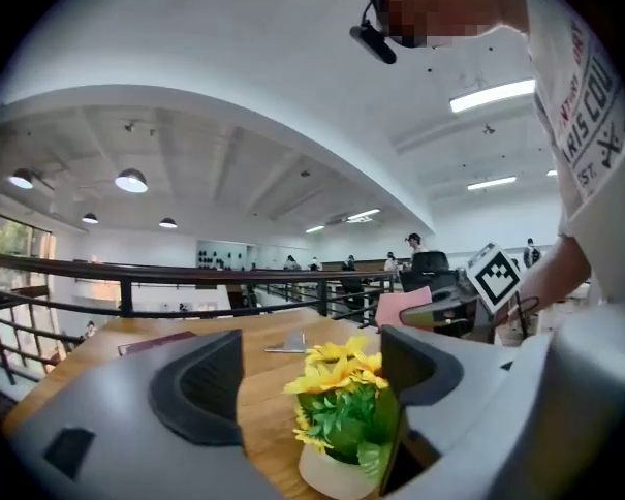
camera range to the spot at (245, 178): 3.812 m
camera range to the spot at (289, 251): 5.800 m
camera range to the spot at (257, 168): 3.498 m
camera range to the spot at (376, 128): 2.295 m
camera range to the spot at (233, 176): 3.691 m
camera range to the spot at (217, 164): 3.193 m
